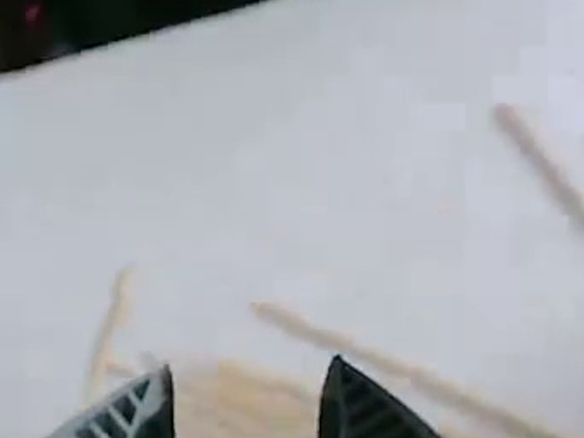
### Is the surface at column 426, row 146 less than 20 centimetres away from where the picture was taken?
no

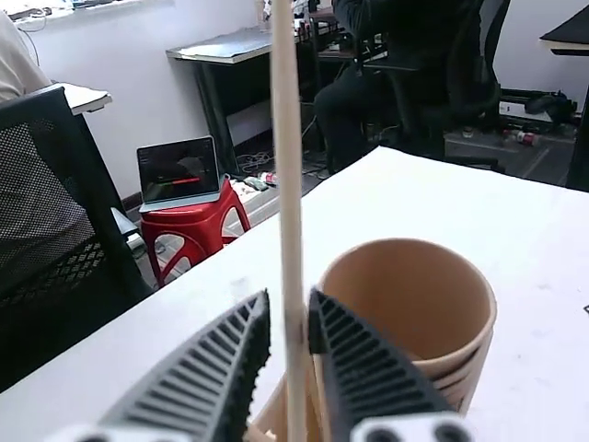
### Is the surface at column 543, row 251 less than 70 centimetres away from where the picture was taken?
yes

